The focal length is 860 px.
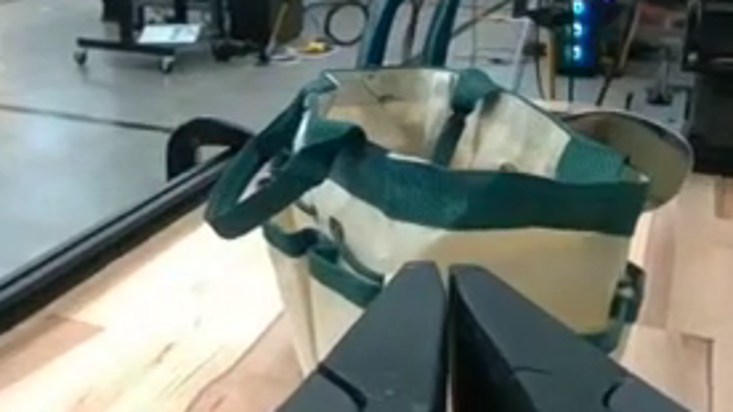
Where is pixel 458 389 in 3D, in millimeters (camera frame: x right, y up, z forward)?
(10, -20, 95)

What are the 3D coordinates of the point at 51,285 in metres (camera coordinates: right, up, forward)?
(-0.192, -0.048, 0.528)

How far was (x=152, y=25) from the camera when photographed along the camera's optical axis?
155.17 inches

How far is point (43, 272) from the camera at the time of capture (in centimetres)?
52.3

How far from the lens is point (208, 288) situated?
1.738ft

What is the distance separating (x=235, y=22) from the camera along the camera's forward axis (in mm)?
3923

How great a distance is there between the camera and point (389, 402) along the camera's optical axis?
0.226ft

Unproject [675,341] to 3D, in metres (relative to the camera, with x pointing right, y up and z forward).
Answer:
(0.177, -0.077, 0.496)

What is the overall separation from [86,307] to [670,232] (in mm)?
404

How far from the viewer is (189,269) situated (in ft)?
1.811

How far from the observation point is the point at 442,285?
9.7 centimetres

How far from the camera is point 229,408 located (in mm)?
426

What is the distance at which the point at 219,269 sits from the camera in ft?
1.808
